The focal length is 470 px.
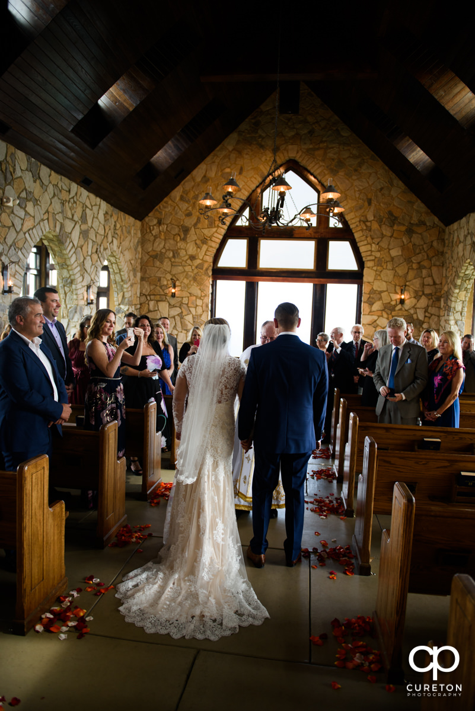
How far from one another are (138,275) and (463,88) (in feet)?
22.7

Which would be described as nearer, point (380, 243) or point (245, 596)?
point (245, 596)

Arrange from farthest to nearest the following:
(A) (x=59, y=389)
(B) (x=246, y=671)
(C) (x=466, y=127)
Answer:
(C) (x=466, y=127)
(A) (x=59, y=389)
(B) (x=246, y=671)

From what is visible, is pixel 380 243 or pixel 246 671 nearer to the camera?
pixel 246 671

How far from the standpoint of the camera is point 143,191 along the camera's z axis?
9.20 metres

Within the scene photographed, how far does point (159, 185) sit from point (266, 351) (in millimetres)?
7807

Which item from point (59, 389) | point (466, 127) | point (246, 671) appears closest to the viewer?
point (246, 671)

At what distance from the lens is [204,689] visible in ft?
6.28

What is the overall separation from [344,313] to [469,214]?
322 centimetres

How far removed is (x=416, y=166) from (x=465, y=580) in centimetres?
834

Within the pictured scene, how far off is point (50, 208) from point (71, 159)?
0.81m

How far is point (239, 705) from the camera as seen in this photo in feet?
6.04

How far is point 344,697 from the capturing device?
1.89 m

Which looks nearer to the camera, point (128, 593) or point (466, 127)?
point (128, 593)

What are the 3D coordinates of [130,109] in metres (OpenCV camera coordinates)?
(-1.57, -3.60, 6.82)

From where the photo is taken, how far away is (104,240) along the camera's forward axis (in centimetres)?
859

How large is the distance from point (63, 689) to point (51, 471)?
1.60 meters

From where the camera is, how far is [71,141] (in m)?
6.46

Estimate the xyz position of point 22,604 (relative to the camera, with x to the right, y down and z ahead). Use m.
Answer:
(-1.01, 1.17, 2.18)

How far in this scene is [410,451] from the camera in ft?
10.6

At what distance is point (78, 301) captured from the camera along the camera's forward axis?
7.63 meters

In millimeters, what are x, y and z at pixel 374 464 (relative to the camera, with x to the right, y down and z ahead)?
(840, 671, 2859)

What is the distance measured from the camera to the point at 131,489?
13.9 feet
